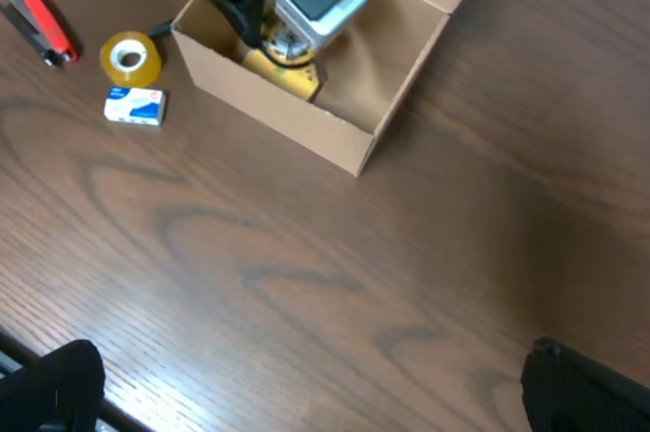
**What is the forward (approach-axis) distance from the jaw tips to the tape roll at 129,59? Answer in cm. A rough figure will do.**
40 cm more.

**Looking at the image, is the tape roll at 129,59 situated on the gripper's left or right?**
For the tape roll at 129,59, it's left.

